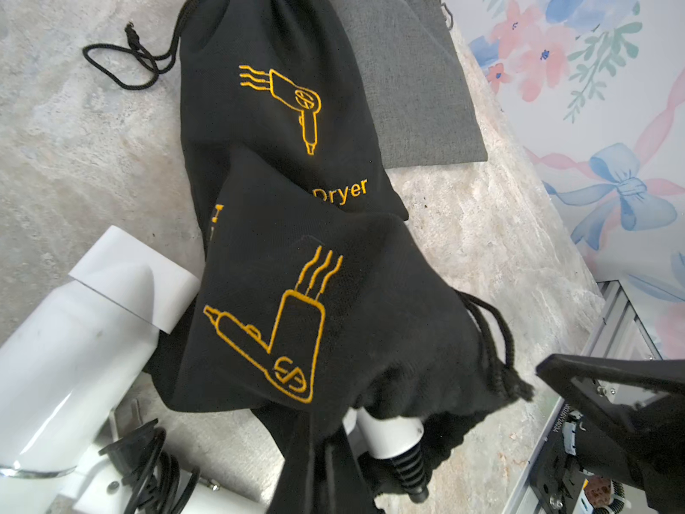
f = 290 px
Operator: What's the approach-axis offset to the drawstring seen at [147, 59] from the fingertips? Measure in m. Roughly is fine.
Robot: I'd say 0.24m.
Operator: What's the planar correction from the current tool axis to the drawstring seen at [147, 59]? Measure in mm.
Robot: It's 152mm to the left and 123mm up in the gripper's frame.
